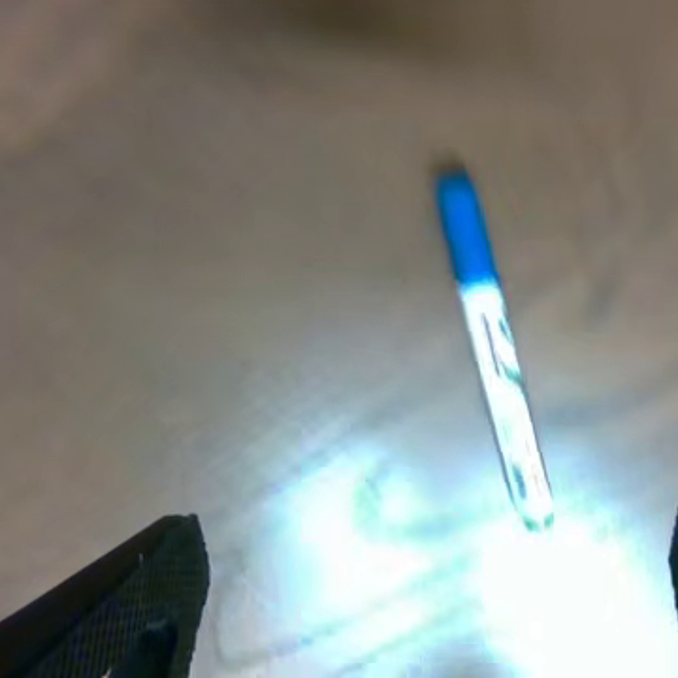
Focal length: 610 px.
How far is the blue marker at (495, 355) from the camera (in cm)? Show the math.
Physical size ≈ 14.3 cm
Edge pixels: (450, 168), (538, 528)
Apparent size = √((538 - 450)² + (528 - 168)²) = 371 px
Depth = focal length × physical size / apparent size = 610 × 14.3 / 371 = 23.5 cm
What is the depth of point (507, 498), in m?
0.253
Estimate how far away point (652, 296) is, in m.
0.237
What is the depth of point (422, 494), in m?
0.253
